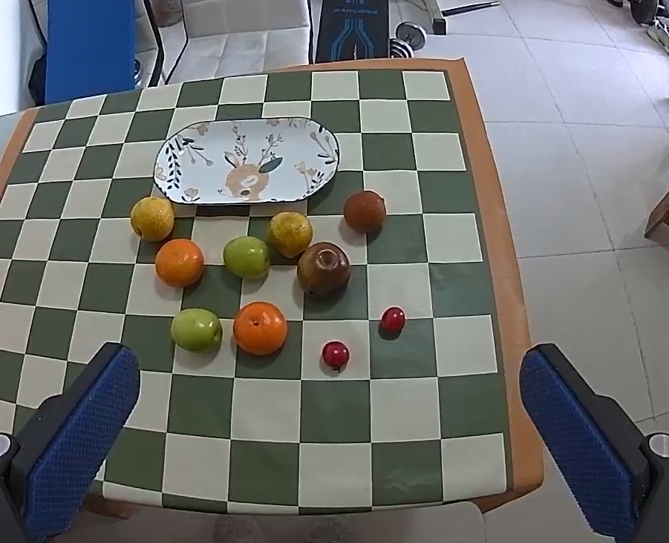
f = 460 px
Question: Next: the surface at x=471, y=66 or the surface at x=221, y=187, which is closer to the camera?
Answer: surface at x=221, y=187

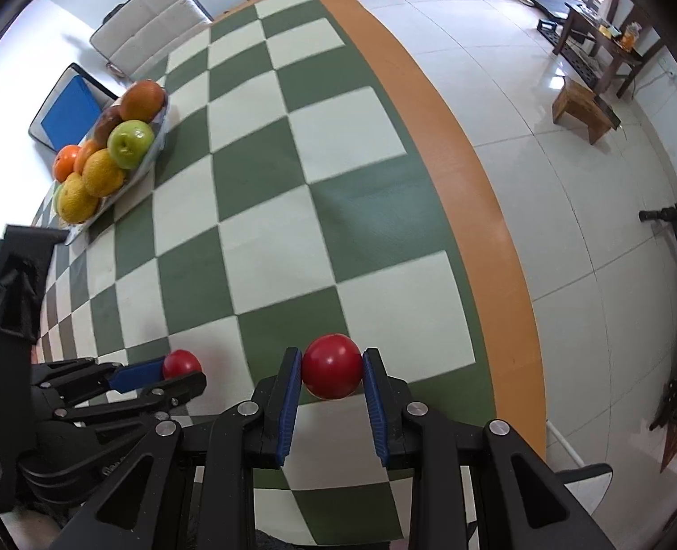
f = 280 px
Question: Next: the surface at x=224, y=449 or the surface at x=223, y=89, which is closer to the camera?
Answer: surface at x=224, y=449

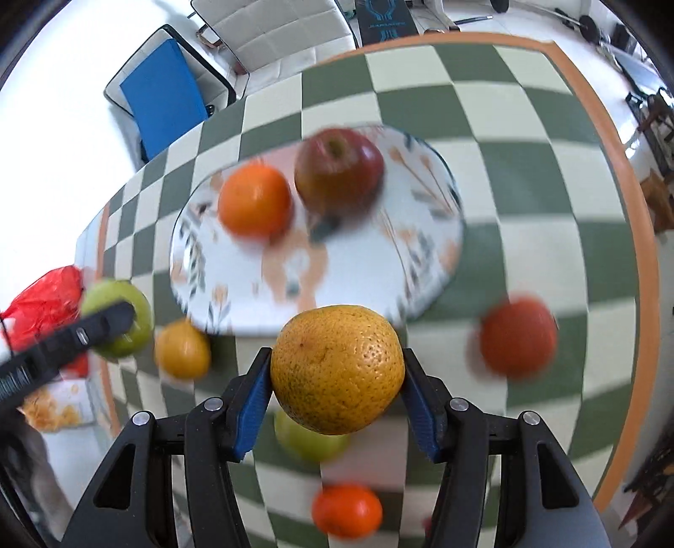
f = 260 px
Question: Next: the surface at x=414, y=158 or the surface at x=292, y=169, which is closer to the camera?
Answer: surface at x=414, y=158

